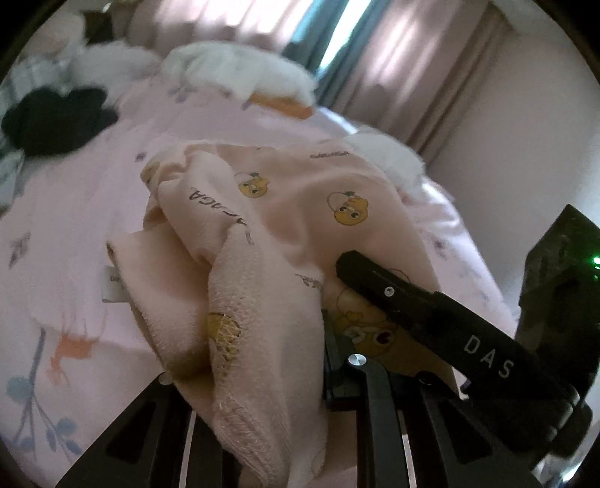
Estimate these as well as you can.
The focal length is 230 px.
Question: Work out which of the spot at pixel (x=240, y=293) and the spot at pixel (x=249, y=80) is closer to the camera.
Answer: The spot at pixel (x=240, y=293)

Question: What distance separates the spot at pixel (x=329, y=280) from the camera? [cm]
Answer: About 11.9 cm

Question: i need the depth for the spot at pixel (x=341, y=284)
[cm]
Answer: About 11.6 cm

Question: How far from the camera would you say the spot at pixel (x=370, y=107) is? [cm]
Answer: About 119.1 cm

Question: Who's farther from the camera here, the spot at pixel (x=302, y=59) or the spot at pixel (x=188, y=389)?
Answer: The spot at pixel (x=302, y=59)

